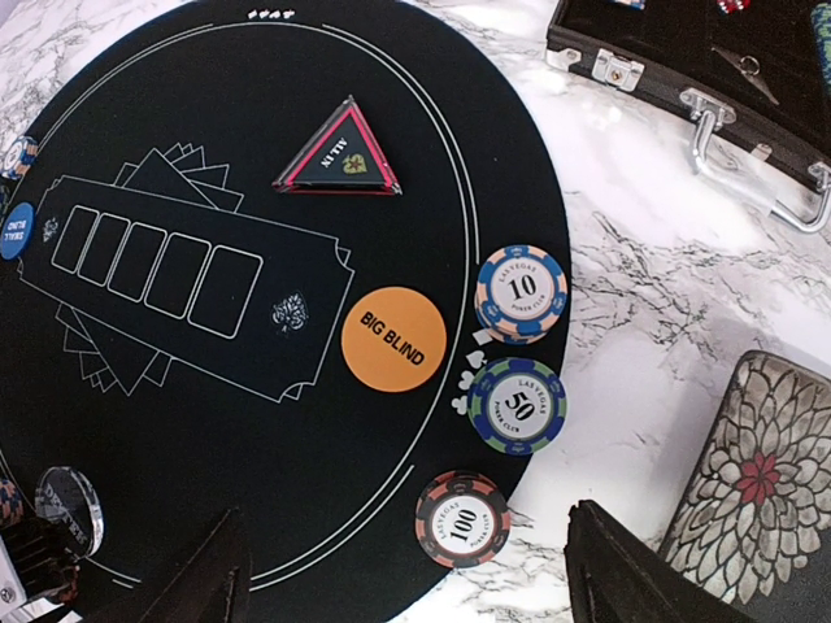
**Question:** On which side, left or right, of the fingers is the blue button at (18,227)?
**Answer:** left

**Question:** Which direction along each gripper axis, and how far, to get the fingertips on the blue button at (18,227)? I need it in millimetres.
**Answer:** left by 307, up by 31, forward by 202

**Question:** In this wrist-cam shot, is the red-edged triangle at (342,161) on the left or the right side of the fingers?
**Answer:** left

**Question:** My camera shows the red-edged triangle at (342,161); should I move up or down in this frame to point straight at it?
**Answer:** up

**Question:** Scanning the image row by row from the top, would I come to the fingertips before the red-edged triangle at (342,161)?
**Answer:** no

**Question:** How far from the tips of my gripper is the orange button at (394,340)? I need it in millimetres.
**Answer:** 118

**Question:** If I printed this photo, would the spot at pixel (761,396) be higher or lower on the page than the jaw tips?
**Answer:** higher

